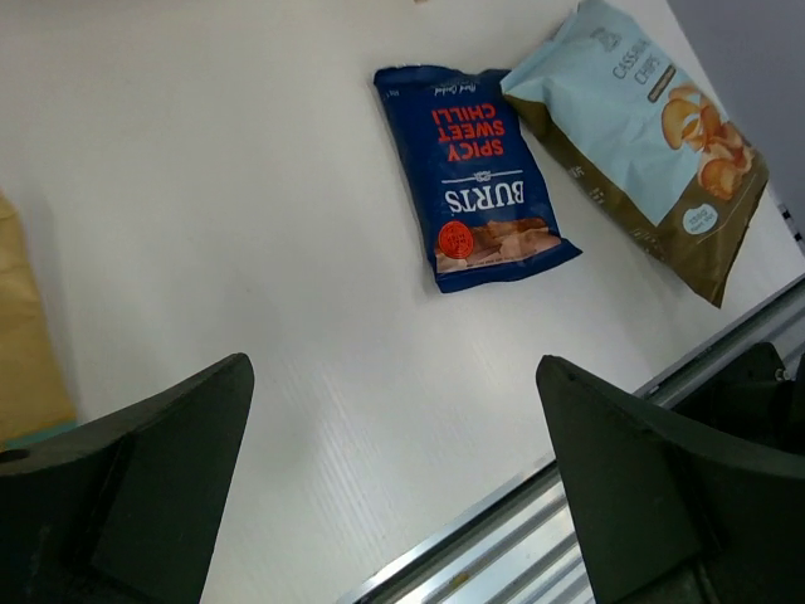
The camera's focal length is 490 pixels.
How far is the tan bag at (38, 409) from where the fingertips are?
The gap is 22.4 cm.
